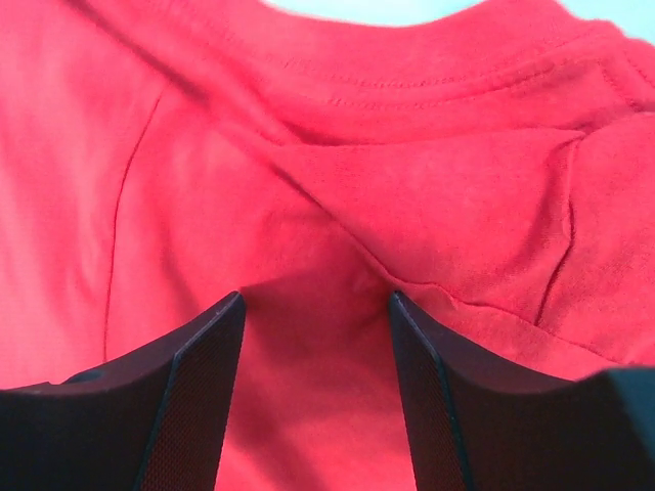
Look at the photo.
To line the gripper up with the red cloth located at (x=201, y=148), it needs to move four centimetres to the left.
